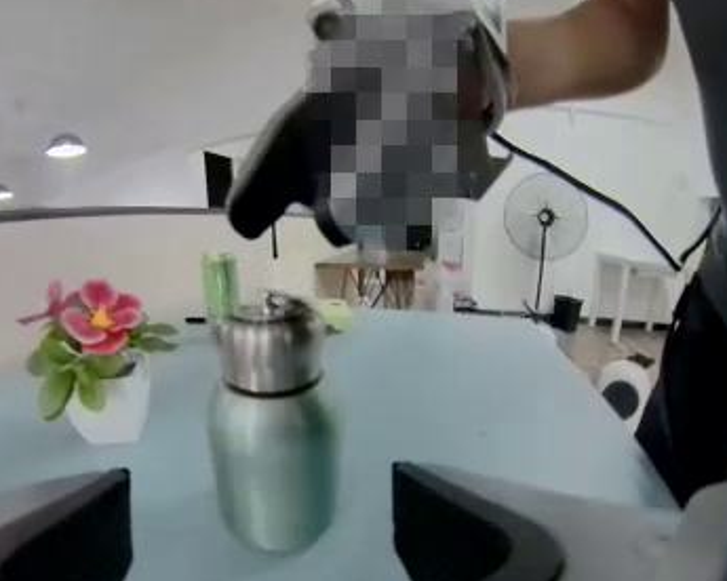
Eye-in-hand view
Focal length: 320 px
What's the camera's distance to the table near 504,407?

0.317 m

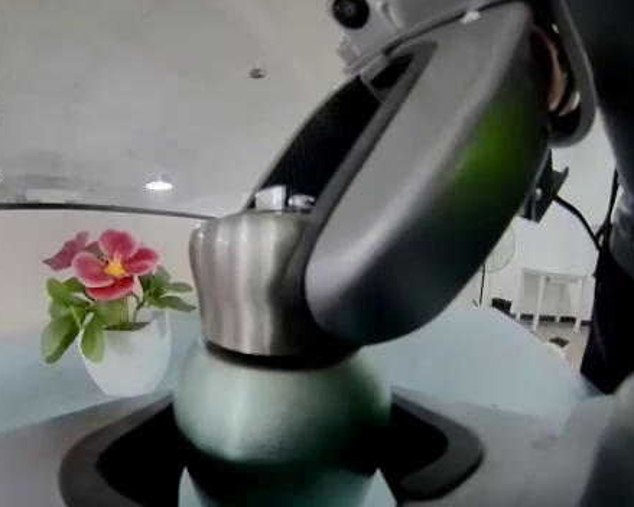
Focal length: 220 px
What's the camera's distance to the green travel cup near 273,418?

0.056 m

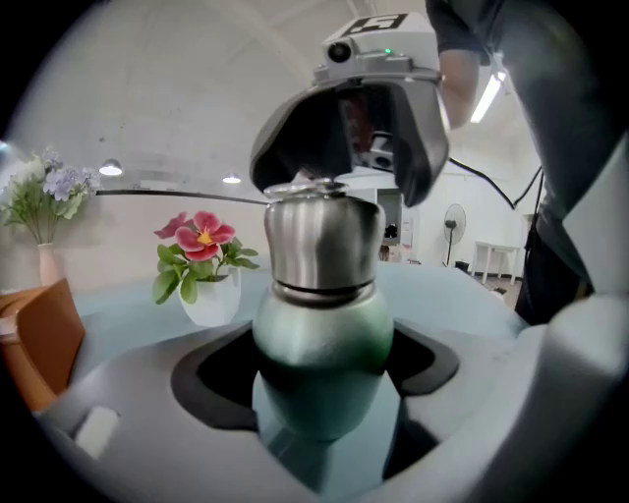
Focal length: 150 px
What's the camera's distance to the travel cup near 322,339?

0.066 m

